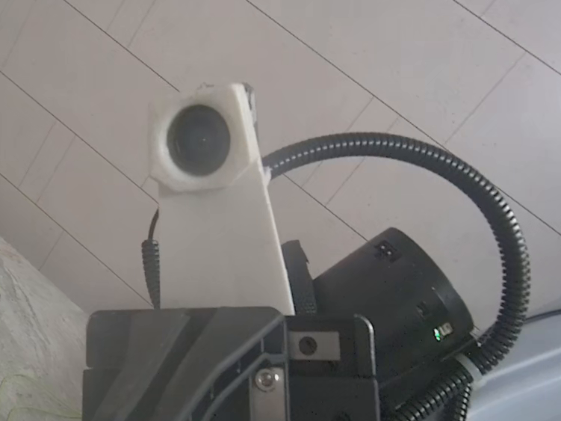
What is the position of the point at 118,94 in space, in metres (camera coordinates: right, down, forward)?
(-0.221, -0.149, 0.663)

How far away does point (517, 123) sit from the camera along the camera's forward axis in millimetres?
683

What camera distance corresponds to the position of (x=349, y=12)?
0.659 meters

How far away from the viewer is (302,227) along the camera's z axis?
0.698 metres

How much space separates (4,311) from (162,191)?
0.430 metres

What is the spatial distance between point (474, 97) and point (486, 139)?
47 millimetres

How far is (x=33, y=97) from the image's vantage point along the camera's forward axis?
2.165ft

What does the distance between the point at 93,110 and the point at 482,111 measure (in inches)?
18.55

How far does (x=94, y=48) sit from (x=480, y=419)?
1.919 ft

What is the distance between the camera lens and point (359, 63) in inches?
26.28

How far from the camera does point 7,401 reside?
40.8 cm

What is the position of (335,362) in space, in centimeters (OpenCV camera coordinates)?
(1.6, 4.8, 17.7)

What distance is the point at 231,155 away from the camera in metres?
0.185

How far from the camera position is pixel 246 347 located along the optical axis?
0.469 ft

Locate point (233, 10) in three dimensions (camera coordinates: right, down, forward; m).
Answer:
(-0.065, -0.232, 0.654)

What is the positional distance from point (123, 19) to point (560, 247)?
0.583m

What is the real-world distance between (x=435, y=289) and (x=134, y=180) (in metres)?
0.511

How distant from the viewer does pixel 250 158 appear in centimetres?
18.5
